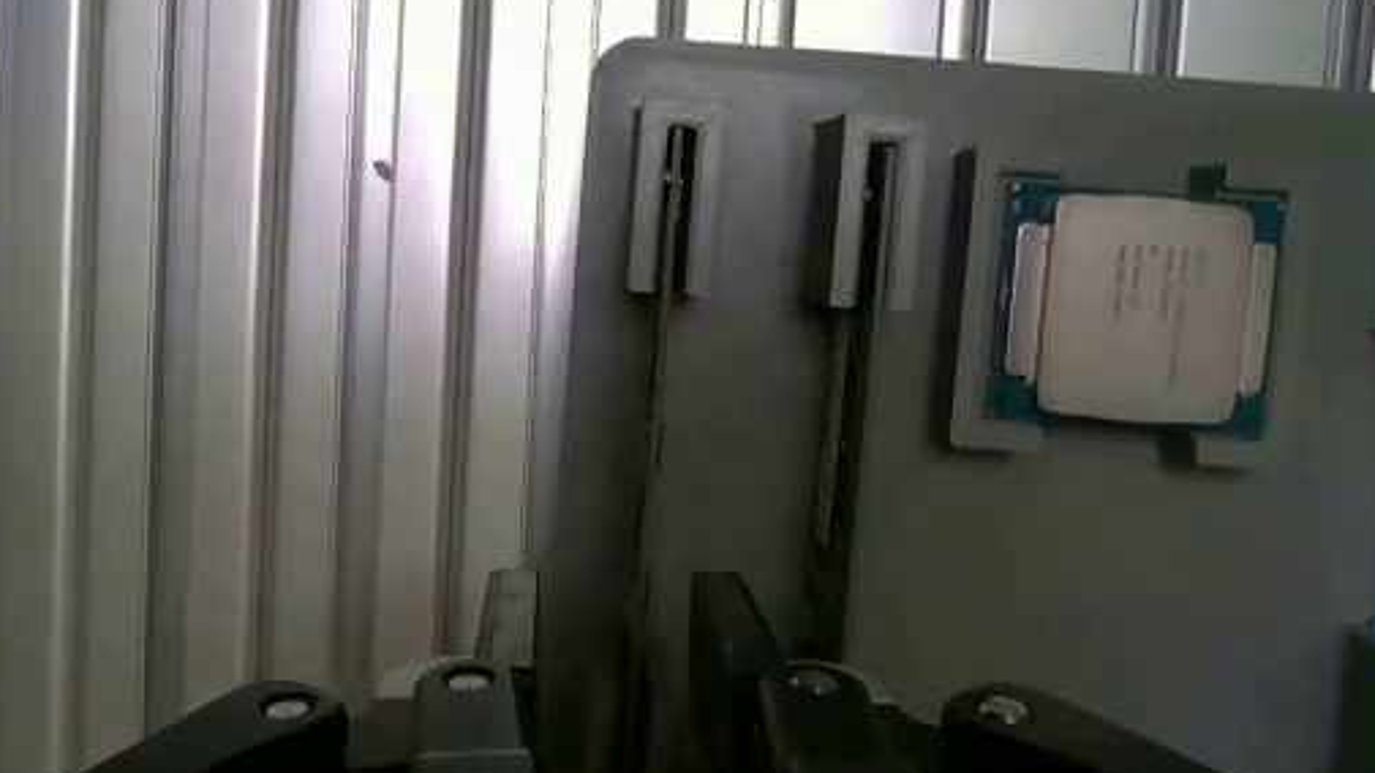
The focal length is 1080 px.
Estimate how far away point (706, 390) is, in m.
0.215
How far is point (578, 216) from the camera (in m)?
0.223
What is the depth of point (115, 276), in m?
0.226
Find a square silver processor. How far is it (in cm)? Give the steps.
Location: (1150, 273)
Opposite edges: (1144, 423), (1154, 200)
Size in pixels = sqrt((1154 - 1144)^2 + (423 - 200)^2) = 223 px
True size ≈ 4.2 cm
Depth = focal length * true size / size in pixels = 1080 * 4.2 / 223 = 20.3 cm
